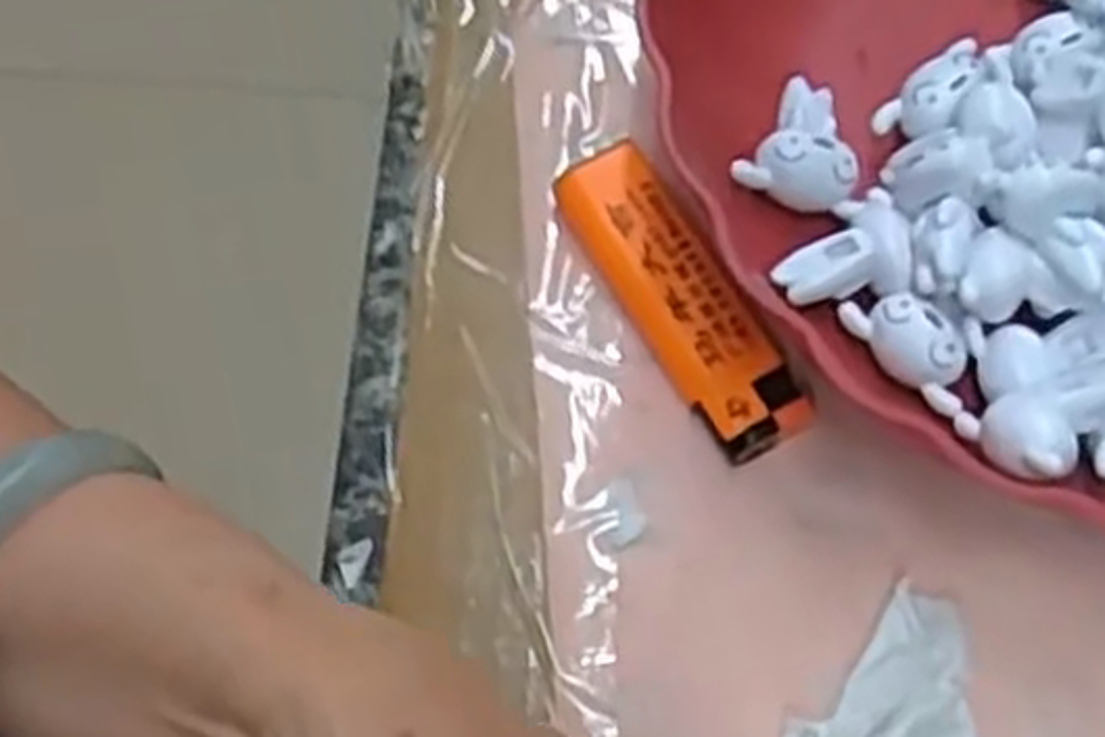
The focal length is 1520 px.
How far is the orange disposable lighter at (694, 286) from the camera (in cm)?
34.9
